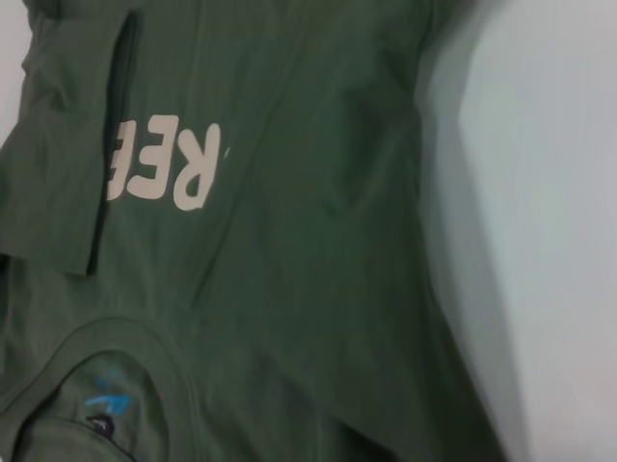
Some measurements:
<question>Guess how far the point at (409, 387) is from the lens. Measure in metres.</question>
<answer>Approx. 0.221 metres</answer>
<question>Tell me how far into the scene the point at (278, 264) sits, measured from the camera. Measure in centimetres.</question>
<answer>Approx. 27.5 centimetres</answer>
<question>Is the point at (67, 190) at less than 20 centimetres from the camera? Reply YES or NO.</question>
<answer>NO</answer>
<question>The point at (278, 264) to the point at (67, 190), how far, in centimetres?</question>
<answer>Approx. 20.1 centimetres</answer>
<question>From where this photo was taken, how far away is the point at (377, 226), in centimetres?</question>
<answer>Approx. 23.5 centimetres</answer>
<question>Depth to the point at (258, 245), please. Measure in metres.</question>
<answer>Approx. 0.286 metres</answer>
